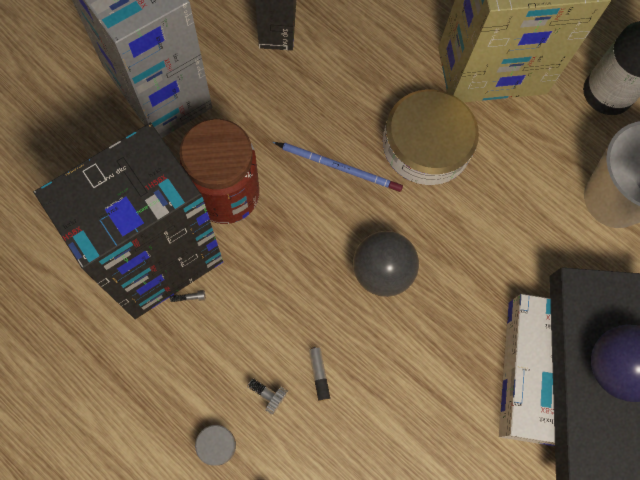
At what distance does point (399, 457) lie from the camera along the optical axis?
0.597 m

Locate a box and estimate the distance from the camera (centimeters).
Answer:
(134, 221), 47.3 centimeters

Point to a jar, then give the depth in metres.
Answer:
[222, 169], 0.564 metres

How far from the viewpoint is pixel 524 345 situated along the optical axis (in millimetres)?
593

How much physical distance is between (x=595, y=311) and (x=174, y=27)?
397 mm

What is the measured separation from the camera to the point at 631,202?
0.590 metres

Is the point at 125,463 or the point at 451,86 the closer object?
the point at 125,463

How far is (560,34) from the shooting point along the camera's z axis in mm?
602

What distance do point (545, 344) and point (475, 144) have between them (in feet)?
0.615

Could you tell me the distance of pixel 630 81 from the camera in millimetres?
644

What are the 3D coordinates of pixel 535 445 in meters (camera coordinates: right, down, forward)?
(0.181, 0.173, 0.604)

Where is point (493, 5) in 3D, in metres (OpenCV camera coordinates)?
(0.135, -0.182, 0.558)

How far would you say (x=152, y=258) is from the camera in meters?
0.525

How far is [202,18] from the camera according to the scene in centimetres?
71.7

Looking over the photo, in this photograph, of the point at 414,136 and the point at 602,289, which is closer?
the point at 602,289

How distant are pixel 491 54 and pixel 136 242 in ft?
1.128

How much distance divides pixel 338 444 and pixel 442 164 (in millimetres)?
259

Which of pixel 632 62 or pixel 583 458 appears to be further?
pixel 632 62

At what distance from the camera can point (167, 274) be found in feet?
1.888
